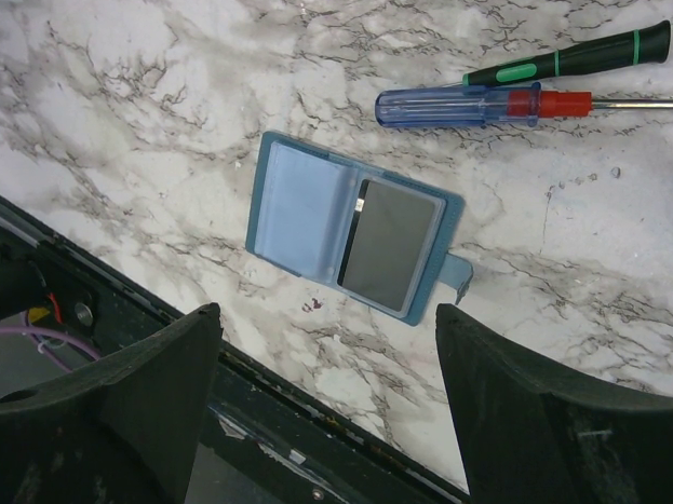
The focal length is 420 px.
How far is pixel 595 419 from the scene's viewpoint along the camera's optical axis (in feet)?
0.171

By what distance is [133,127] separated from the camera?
1.279 feet

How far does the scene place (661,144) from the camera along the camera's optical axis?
222 millimetres

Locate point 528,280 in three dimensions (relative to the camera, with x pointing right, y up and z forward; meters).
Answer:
(0.126, -0.018, 0.274)

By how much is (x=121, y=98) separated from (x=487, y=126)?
12.64 inches

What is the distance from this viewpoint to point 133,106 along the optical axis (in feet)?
1.254

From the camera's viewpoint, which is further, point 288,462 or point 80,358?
point 80,358

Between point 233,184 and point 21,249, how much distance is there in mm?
354

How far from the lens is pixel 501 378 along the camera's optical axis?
0.276 feet

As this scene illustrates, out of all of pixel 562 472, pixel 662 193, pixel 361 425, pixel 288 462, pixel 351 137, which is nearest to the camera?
pixel 562 472

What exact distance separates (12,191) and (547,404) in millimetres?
620

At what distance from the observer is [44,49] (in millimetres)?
411

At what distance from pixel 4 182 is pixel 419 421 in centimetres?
54.4

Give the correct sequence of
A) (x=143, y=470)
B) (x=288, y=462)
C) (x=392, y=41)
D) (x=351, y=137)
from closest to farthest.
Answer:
1. (x=143, y=470)
2. (x=392, y=41)
3. (x=351, y=137)
4. (x=288, y=462)

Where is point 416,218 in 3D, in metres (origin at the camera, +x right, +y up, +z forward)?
(0.054, 0.022, 0.285)

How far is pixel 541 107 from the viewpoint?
0.226 metres

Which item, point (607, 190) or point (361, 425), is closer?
point (607, 190)

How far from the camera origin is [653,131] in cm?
22.2

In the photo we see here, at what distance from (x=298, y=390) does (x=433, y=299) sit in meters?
0.168

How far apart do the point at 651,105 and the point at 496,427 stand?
0.718 ft

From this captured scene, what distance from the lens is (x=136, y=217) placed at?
42.4 centimetres

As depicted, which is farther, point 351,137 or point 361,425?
point 361,425

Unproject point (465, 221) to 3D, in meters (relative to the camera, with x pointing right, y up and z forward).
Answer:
(0.086, 0.020, 0.281)
